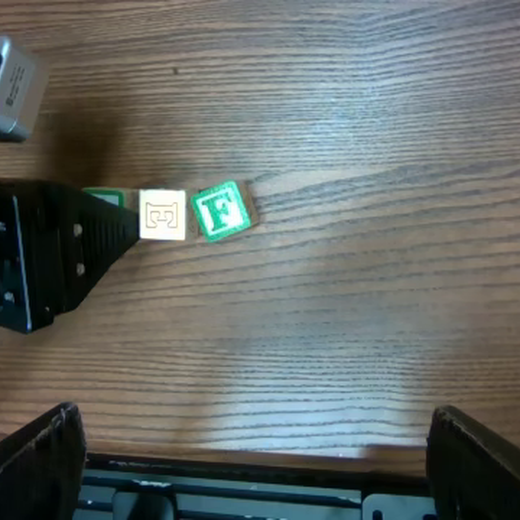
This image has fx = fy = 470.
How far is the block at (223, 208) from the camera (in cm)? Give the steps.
Real span ≈ 2.9 cm
Edges: (216, 187), (232, 233)
Apparent span = √((232 - 216)² + (233 - 187)²) = 49 px
Depth = focal length · real span / apparent span = 470 · 2.9 / 49 = 27.8 cm
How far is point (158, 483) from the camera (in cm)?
33.4
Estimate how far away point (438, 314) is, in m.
0.30
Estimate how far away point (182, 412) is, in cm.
34.0
